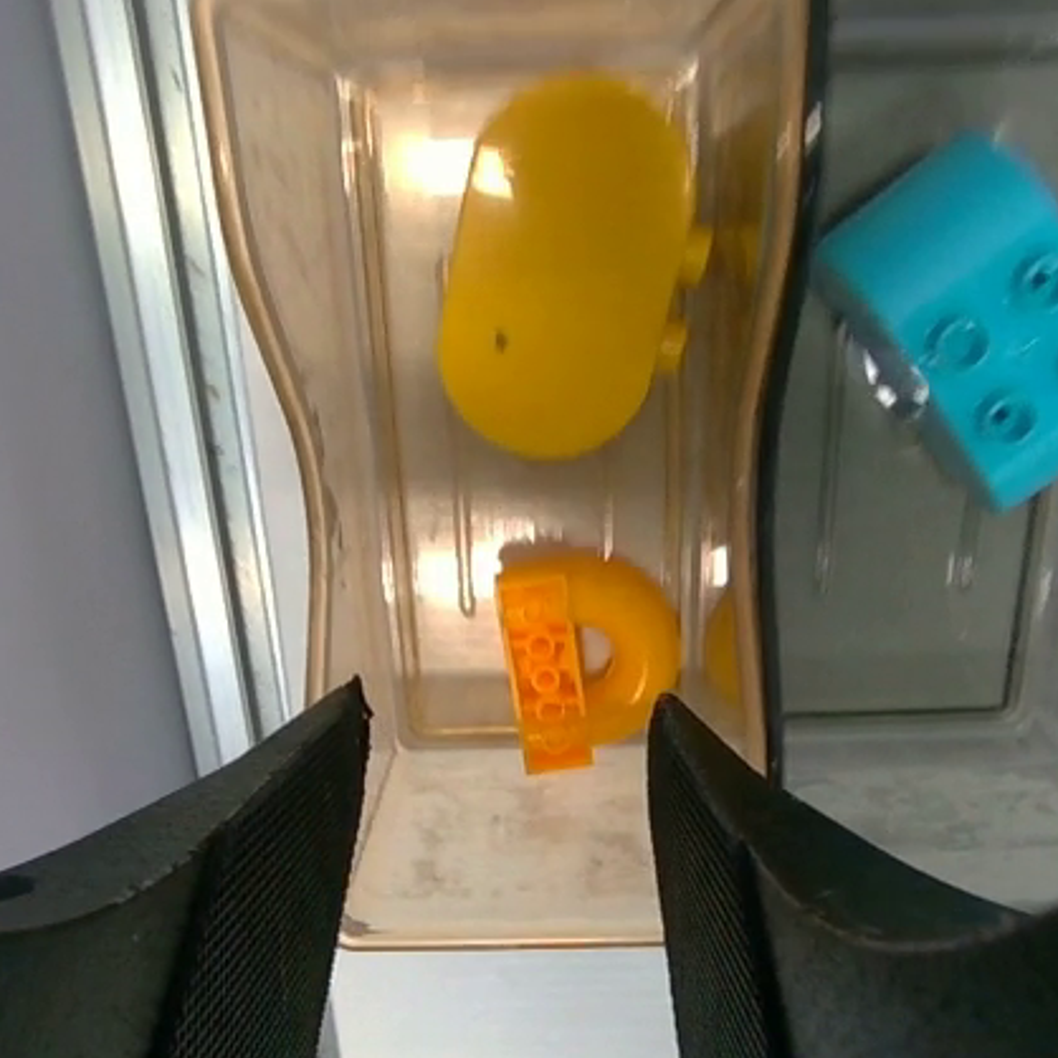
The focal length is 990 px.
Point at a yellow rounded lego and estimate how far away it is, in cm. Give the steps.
Position in the image: (558, 259)
Endpoints: (519, 453), (613, 77)
Size in the image = √((613 - 519)² + (453 - 77)²) = 388 px
Real size ≈ 6.3 cm
Depth = focal length · real size / size in the image = 990 · 6.3 / 388 = 16.1 cm
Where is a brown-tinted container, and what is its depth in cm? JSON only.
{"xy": [279, 360], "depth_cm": 15.4}
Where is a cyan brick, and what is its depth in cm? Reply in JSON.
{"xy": [988, 310], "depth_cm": 16.1}
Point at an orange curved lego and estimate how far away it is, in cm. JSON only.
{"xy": [583, 651], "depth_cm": 22.7}
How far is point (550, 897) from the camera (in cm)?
19.3
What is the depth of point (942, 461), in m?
0.203
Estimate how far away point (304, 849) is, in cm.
11.2
